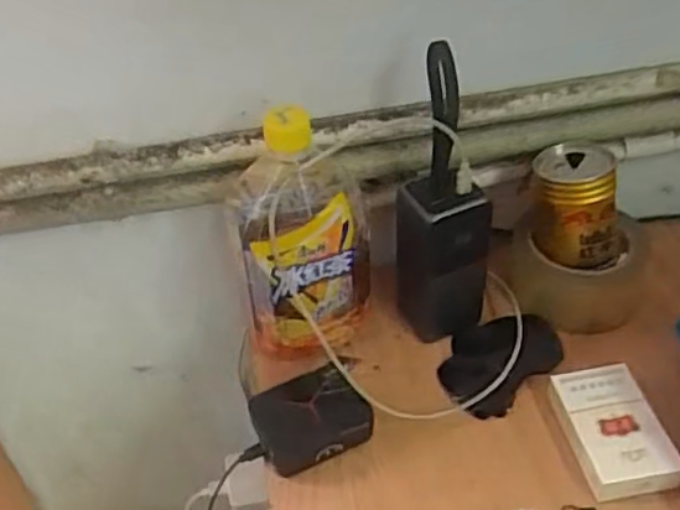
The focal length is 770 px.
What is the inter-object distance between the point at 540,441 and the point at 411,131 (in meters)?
0.240

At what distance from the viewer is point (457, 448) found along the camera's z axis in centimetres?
53.6

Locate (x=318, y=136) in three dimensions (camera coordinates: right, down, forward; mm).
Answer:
(-16, -87, 566)

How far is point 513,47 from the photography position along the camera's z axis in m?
0.601

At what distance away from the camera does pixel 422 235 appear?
1.792 feet

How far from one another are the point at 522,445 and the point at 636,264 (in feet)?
0.570

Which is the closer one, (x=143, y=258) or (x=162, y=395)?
(x=143, y=258)

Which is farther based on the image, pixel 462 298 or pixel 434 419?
pixel 462 298

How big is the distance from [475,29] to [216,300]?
314 mm

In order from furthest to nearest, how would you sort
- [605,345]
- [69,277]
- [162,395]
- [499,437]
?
[162,395]
[69,277]
[605,345]
[499,437]

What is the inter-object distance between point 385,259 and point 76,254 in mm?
269

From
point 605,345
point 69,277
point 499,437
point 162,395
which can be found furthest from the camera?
point 162,395

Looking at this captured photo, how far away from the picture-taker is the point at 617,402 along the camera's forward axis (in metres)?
0.531

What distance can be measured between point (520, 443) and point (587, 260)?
15.6cm

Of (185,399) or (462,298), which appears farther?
(185,399)

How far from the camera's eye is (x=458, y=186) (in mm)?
535

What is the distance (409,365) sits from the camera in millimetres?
590

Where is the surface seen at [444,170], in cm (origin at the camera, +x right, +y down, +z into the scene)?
(7.4, -6.1, 55.2)

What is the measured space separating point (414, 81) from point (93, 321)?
1.188 feet

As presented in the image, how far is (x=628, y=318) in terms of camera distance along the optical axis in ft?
2.000

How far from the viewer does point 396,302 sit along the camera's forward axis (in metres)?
0.676

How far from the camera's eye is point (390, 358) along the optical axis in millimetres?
596

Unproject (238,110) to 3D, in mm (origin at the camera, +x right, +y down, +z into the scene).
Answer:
(-75, -106, 562)
